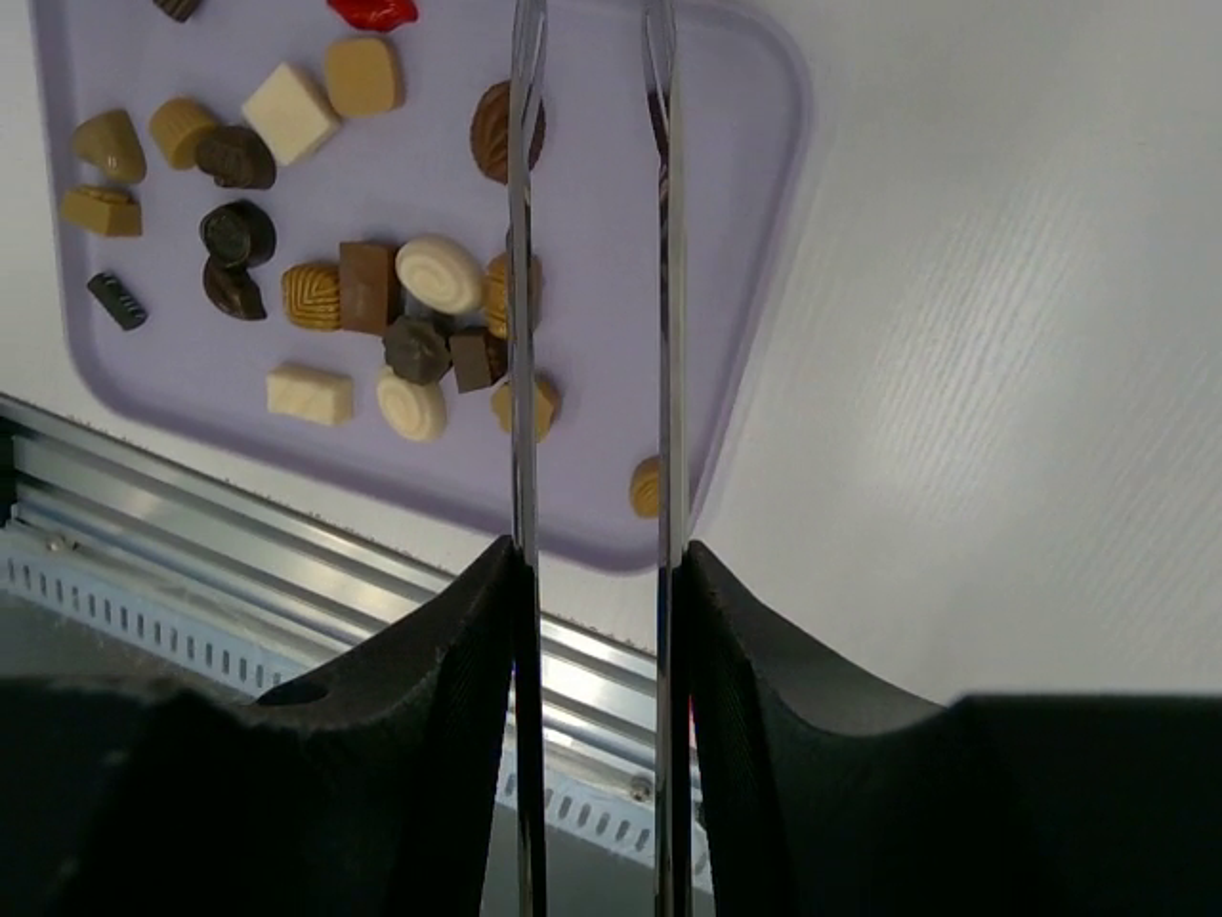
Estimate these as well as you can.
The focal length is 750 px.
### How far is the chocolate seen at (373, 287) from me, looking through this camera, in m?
0.30

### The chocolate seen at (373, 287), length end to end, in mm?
36

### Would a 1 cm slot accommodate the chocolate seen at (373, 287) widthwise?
no

